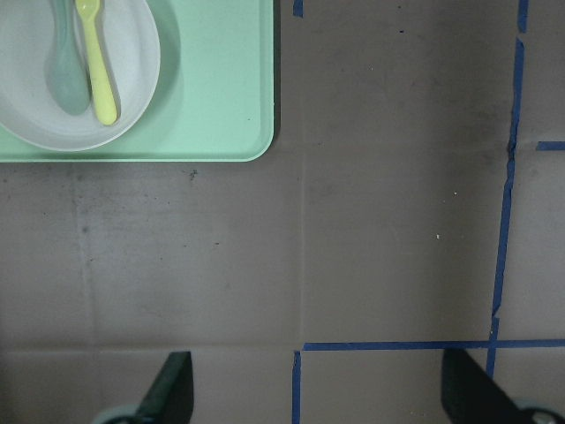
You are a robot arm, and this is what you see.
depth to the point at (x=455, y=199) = 18.2 in
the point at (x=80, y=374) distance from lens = 19.3 in
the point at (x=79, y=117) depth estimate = 17.1 in
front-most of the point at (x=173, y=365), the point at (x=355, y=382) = The point at (x=173, y=365)
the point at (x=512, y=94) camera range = 17.4 in
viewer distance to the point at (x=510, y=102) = 17.4 in
